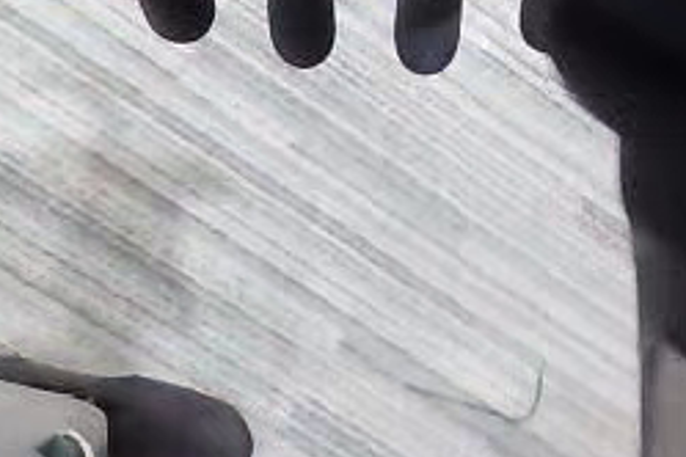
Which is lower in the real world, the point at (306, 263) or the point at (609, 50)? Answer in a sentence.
It's the point at (306, 263).
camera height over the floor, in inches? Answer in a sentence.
It's 24.3 inches up.
